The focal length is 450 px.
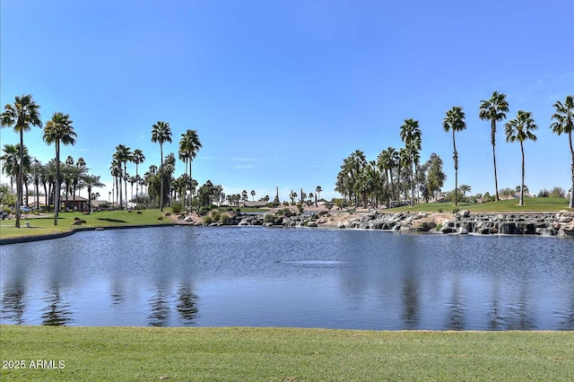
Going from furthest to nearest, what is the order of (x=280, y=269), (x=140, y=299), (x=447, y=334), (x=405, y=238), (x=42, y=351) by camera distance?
1. (x=405, y=238)
2. (x=280, y=269)
3. (x=140, y=299)
4. (x=447, y=334)
5. (x=42, y=351)

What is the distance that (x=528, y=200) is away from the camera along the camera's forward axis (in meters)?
78.6

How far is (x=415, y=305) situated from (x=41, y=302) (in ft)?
49.9

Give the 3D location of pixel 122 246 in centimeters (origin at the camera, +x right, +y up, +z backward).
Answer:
(-1662, -557, -4581)

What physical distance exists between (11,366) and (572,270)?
28439 millimetres

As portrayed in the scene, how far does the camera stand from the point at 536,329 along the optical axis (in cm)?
1406

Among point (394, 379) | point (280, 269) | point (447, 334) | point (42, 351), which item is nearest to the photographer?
point (394, 379)

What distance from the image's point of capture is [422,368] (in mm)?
8594

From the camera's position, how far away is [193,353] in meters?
9.71

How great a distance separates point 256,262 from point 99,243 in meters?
23.5

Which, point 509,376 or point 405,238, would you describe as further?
point 405,238

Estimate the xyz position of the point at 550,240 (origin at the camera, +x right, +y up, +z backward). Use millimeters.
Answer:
(26892, -5085, -46344)

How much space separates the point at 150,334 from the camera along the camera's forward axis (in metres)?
11.8

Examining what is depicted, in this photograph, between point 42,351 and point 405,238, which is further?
point 405,238

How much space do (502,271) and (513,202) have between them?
5614 cm

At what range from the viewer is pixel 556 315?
16.0m

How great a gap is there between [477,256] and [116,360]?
30.8m

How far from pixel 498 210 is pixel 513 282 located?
51.8m

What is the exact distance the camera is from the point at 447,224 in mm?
63031

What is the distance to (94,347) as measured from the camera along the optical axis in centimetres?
1022

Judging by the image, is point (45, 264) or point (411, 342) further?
point (45, 264)

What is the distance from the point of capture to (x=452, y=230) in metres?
61.2

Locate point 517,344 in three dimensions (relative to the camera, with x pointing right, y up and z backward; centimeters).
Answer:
(538, -358, -1057)
